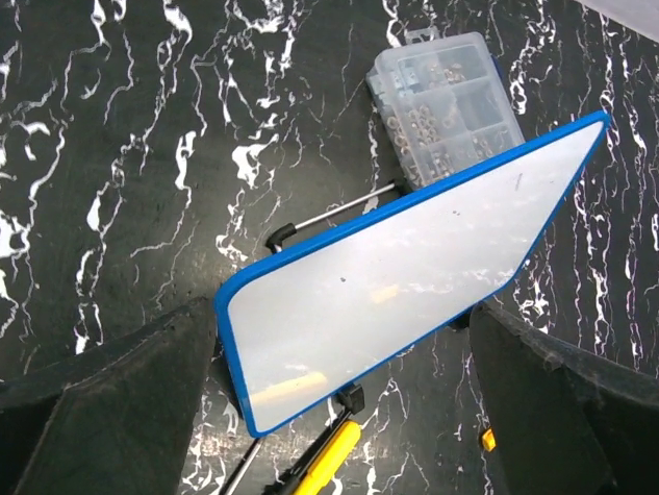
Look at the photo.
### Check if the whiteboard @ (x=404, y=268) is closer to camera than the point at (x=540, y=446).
no

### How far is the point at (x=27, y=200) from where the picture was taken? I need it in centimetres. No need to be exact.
34 cm from the camera.

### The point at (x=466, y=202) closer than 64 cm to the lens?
yes

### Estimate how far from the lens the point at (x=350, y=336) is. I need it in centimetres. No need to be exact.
It's 31 cm away.

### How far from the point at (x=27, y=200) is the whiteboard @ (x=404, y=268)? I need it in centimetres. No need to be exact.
Looks like 28 cm.

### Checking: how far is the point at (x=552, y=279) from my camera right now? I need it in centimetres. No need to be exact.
Its depth is about 51 cm.

